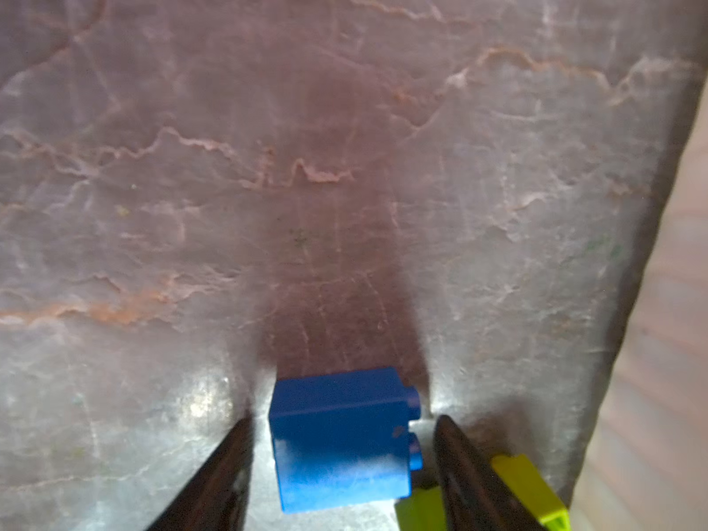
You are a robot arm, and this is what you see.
<question>Let me know the depth of the blue brick @ 336,441. Use centimeters. No need to be exact. Answer in a sentence.</question>
<answer>In camera coordinates, the blue brick @ 336,441 has a depth of 8 cm.</answer>
<question>The spot at 121,305 is how far from the camera? Use centimeters. No need to be exact. Answer in a sentence.</question>
<answer>The spot at 121,305 lies at roughly 8 cm from the camera.</answer>
<question>How far away does the spot at 638,296 sit from the point where this was shot? Use centimeters. No need to be exact. Answer in a sentence.</question>
<answer>The camera's distance to the spot at 638,296 comes out to 10 cm.</answer>
<question>Give the depth of the spot at 489,505 relative to the camera. Use centimeters. No need to be exact. Answer in a sentence.</question>
<answer>The photo places the spot at 489,505 at a depth of 6 cm.</answer>
<question>How much distance separates the camera from the spot at 478,58? Use centimeters. No need to be exact. Answer in a sentence.</question>
<answer>The estimated depth of the spot at 478,58 from the camera is 8 cm.</answer>
<question>In this photo, does the spot at 594,275 lie less than 20 cm from the point the shot was taken from?</question>
<answer>Yes.</answer>
